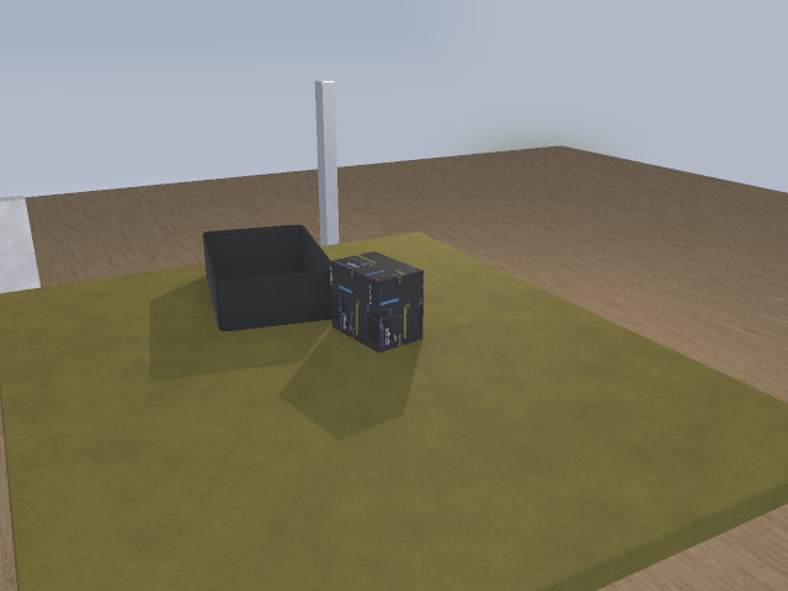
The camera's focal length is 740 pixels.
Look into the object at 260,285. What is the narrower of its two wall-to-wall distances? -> 16.5cm
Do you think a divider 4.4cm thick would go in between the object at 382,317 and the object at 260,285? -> No
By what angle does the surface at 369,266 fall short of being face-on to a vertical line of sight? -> 0 deg
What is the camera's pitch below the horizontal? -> 20 deg
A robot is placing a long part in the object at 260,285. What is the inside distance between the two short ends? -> 26.0cm
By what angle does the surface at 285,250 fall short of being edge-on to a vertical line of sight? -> 0 deg
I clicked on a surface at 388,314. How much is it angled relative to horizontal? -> 90 deg
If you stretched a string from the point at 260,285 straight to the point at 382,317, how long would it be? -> 18.8cm
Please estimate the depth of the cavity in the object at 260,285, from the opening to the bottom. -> 7.1cm
